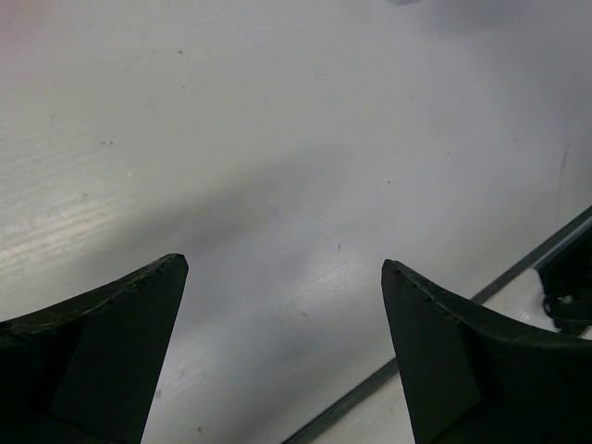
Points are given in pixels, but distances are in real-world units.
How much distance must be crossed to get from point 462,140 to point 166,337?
0.32m

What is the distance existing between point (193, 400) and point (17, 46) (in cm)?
23.6

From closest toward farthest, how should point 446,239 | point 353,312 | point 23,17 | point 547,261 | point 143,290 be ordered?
point 143,290
point 23,17
point 353,312
point 446,239
point 547,261

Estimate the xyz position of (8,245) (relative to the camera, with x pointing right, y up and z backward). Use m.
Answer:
(-0.159, -0.011, -0.198)

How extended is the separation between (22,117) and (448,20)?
14.11 inches

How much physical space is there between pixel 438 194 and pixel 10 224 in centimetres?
32.1

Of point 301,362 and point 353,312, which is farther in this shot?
point 353,312

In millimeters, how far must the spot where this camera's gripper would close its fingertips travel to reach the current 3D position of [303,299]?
131

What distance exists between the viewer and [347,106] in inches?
11.58

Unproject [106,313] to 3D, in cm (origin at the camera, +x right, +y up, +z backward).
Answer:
(-4.8, -2.2, -9.1)

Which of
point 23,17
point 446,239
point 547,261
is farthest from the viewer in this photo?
point 547,261

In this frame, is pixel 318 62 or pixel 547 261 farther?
pixel 547 261

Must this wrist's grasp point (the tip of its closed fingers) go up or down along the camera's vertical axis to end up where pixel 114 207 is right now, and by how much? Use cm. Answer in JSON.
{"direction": "up", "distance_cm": 2.7}

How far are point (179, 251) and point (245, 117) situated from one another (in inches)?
4.07

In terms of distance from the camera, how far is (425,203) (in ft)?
1.07

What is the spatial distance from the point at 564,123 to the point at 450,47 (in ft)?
0.62

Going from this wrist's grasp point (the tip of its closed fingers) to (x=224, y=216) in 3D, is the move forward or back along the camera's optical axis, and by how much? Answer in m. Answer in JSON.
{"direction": "forward", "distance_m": 0.100}

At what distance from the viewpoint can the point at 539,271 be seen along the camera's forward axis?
0.38 m

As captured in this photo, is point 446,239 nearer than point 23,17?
No

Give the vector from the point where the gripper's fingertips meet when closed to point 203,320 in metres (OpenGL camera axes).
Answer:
(-0.056, -0.047, -0.093)

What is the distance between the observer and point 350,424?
28.4cm

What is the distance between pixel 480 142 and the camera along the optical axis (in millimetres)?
359

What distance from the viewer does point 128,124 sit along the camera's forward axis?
225 millimetres

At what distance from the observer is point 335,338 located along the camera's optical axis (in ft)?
0.93

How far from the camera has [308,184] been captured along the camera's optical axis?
27.7 cm

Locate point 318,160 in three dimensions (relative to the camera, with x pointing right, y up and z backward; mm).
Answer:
(17, 50, -282)

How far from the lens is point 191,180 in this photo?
24.1cm
